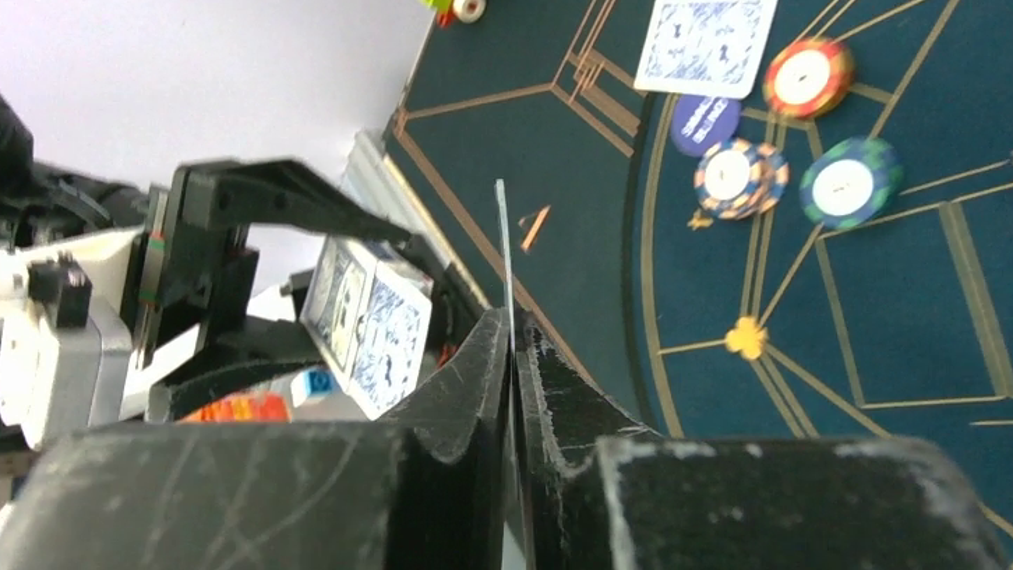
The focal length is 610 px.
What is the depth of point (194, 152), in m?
0.676
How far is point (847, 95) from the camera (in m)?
0.313
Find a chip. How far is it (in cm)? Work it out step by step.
Pixel: (850, 180)
Edges: (833, 148), (868, 219)
Size in pixels = √((868 - 833)² + (219 - 148)²) = 79 px
Actual size ≈ 4.0 cm
Distance = focal length × actual size / size in pixels = 610 × 4.0 / 79 = 30.9 cm
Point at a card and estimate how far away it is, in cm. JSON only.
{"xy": [710, 21], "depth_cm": 37.6}
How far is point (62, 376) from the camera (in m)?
0.190
